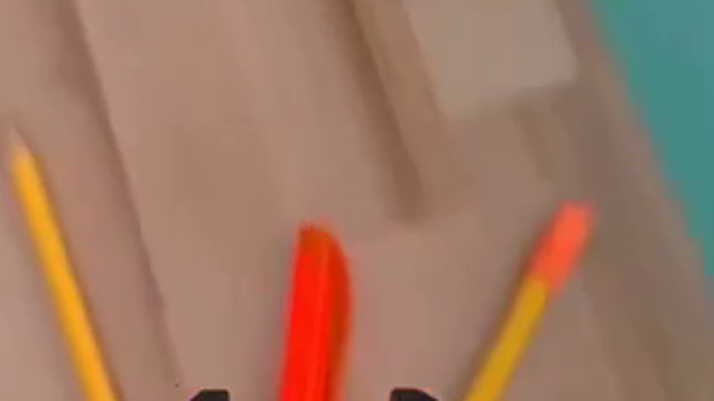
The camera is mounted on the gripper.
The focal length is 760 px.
### Please determine how far apart the surface at (710, 371) and the surface at (581, 280) are. Measure in centimetres. Leave out the unit.
4.1

### what depth is the surface at (163, 15) at
Measure in centimetres. Leave out the unit.
23.2

### From the camera's point of view, is the surface at (710, 371) more than 50 cm away? Write 1 for yes and 0 for no.
0

### Distance of the surface at (623, 336) from the lens (centimetres)? Leave out the unit.
21.6

### I want to know how far the surface at (120, 52) is from the camera. Measure in centimetres. Leave out the unit.
22.8

### How far from the camera would you say the surface at (609, 106) is (centimetres)? Leave out the unit.
23.4

